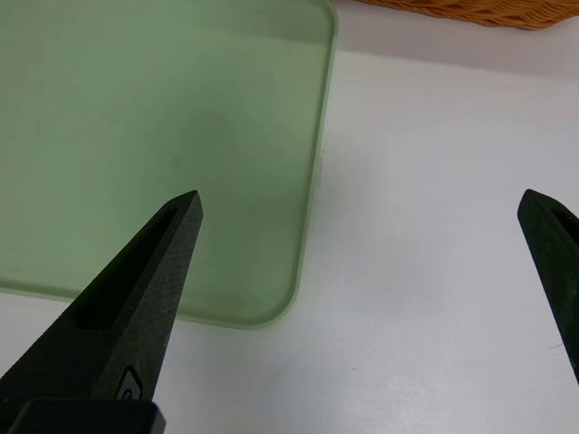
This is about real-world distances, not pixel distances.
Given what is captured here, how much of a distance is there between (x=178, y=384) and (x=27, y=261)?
14.6 centimetres

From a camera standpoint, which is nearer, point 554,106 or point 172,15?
point 554,106

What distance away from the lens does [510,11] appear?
29.7cm

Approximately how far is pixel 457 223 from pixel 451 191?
0.03 m

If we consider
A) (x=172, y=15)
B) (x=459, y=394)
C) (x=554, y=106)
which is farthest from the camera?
(x=172, y=15)

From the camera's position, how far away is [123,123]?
0.34 metres

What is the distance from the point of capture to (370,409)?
288mm

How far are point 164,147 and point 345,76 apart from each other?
15.3cm

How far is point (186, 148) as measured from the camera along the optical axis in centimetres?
32.9

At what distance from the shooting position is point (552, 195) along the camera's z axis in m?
0.30

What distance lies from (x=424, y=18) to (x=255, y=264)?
242 mm

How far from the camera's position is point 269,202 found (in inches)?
12.47

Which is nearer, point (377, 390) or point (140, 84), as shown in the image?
point (377, 390)

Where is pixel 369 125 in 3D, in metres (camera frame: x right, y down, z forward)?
(0.064, -0.072, 0.323)

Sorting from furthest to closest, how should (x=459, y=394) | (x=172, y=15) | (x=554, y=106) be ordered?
(x=172, y=15)
(x=554, y=106)
(x=459, y=394)

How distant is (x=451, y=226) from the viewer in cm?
30.5

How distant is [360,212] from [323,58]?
12.8cm

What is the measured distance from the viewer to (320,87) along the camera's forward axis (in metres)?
0.33

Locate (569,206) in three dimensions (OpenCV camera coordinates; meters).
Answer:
(0.215, -0.008, 0.301)

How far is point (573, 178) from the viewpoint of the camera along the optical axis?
305mm

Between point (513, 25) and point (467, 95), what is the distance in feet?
0.22

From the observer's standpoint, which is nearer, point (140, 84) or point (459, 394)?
point (459, 394)

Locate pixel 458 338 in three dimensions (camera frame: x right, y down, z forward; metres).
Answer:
(0.123, 0.089, 0.291)
